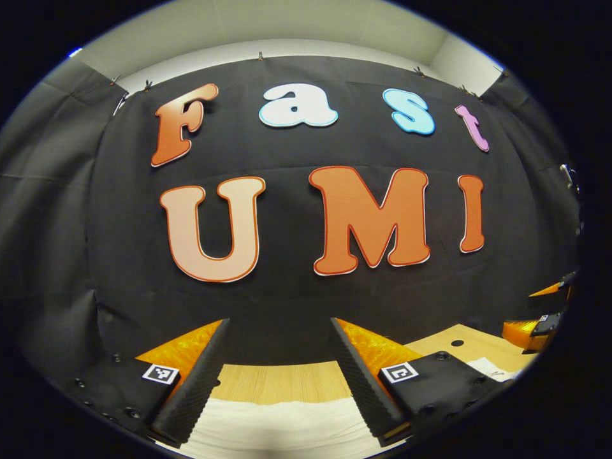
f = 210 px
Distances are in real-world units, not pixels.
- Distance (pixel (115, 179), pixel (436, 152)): 1144 millimeters.
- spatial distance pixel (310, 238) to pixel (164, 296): 524 millimeters.
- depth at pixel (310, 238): 542 millimeters.
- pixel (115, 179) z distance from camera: 469 millimeters.
